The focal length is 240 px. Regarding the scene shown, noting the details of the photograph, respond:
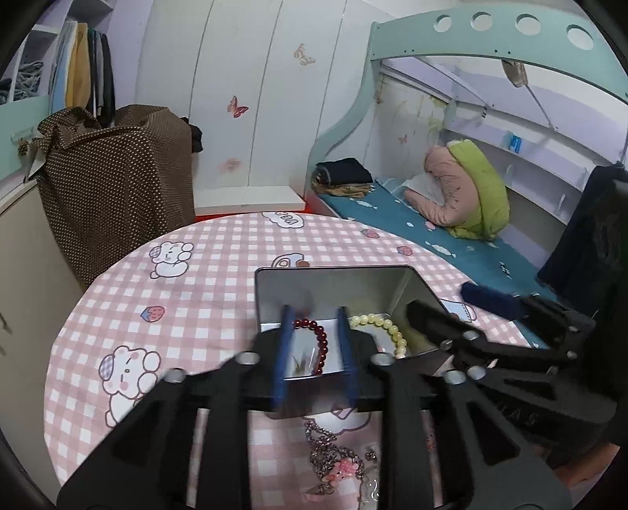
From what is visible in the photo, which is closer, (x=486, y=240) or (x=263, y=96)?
(x=263, y=96)

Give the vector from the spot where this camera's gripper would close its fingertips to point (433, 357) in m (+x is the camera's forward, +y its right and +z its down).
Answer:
(0.007, 0.081, 0.036)

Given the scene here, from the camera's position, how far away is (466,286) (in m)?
0.167

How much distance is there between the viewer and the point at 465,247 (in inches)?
44.24

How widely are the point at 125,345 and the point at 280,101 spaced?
1418 mm

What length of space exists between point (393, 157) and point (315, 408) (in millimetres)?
1837

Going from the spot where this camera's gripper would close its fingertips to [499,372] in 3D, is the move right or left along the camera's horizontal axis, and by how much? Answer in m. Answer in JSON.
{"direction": "right", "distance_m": 0.067}

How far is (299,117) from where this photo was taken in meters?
1.293

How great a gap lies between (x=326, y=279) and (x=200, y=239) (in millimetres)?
212

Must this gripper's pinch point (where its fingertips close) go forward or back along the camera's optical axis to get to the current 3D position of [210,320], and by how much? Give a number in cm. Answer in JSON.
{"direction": "forward", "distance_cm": 7.6}

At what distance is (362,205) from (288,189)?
0.472m

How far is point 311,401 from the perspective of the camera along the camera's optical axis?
0.424 ft

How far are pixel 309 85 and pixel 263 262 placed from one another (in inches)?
53.10

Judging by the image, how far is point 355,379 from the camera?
0.070 m

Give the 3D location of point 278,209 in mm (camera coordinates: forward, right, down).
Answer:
(1267, -192, -228)

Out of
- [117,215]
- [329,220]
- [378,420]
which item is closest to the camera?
[378,420]

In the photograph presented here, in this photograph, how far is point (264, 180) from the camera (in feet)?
4.755

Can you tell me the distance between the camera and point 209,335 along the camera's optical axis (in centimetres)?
19.2

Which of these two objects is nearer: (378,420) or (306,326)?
(378,420)

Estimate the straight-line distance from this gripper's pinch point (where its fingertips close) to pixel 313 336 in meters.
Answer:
0.090

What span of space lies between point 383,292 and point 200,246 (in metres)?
0.239

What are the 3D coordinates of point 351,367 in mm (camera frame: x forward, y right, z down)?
(76, 13, 40)

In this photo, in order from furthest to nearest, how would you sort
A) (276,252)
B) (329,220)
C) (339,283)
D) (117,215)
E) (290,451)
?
(117,215) → (329,220) → (276,252) → (339,283) → (290,451)

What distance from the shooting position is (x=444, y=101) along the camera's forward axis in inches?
59.07

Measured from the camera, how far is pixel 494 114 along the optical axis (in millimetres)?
1205

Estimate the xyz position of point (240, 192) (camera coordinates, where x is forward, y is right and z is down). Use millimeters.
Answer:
(1328, -429, -345)

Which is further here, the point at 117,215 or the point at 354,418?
the point at 117,215
